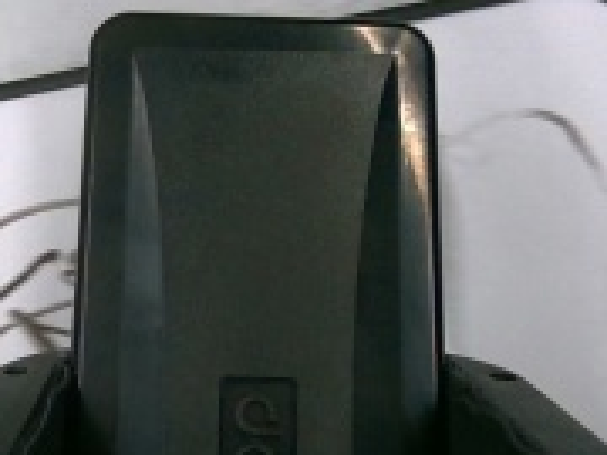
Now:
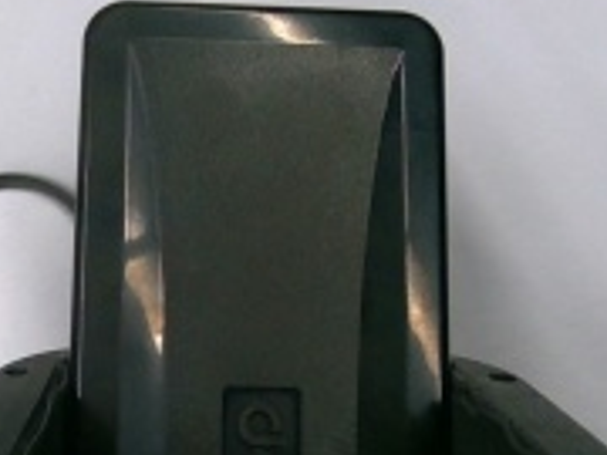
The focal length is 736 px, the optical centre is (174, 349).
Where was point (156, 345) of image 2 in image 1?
moved
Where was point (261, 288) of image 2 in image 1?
moved
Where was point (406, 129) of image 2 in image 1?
moved
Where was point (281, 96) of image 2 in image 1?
moved
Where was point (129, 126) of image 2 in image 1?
moved
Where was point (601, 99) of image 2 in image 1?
out of view
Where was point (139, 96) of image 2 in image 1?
moved
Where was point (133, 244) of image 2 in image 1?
moved
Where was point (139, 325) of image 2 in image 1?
moved
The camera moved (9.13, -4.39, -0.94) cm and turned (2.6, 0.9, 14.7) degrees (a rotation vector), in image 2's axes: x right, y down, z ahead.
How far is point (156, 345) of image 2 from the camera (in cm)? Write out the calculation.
Same point in image 1: it moved, so can't triangulate
Depth ≈ 8.1 cm
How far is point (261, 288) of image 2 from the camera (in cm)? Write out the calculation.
Same point in image 1: it moved, so can't triangulate
Depth ≈ 8.2 cm
